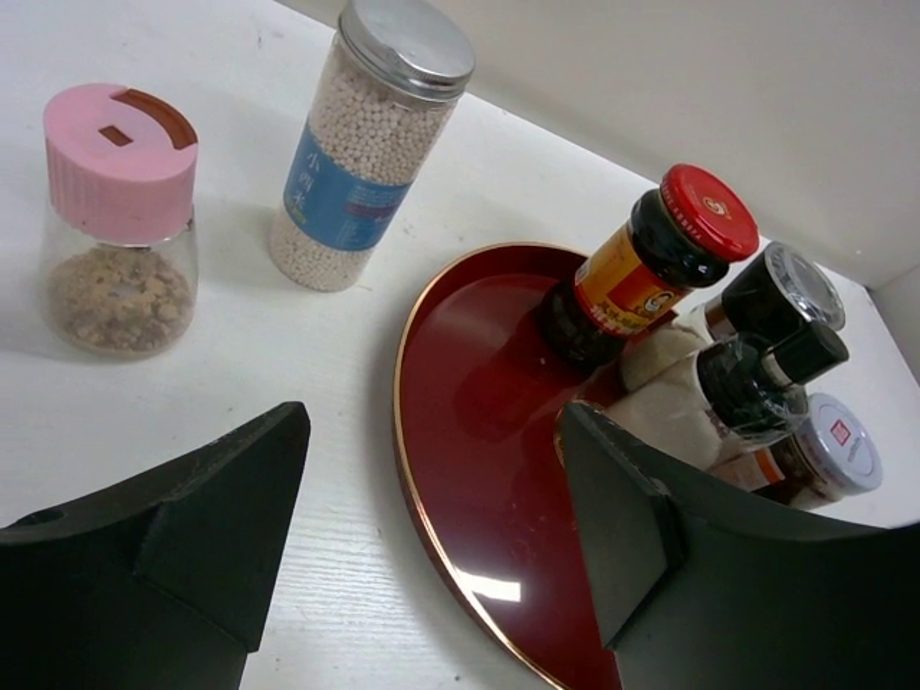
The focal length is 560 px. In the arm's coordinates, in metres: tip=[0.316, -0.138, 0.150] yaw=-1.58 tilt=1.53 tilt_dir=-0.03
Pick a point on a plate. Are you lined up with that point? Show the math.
Plate: at (475, 417)
Spot straight below the gripper: (293, 555)
Offset right in the image ≈ 0.091 m
Offset up in the image ≈ 0.091 m
Image right, in the arm's axes = (cos(yaw), sin(yaw)) = (cos(-1.58), sin(-1.58)) = (-0.009, -1.000)
Image up, in the arm's axes = (-sin(yaw), cos(yaw)) = (1.000, -0.009)
Move = offset right · image right + offset up · image up = 0.091 · (-0.009, -1.000) + 0.091 · (1.000, -0.009) = (0.090, -0.092) m
New position = tip + move = (0.316, -0.138) + (0.090, -0.092) = (0.406, -0.230) m
Length of the move = √(0.090² + (-0.092)²) = 0.129 m
Lined up (within 0.02 m)? 0.129 ≥ 0.02, so no
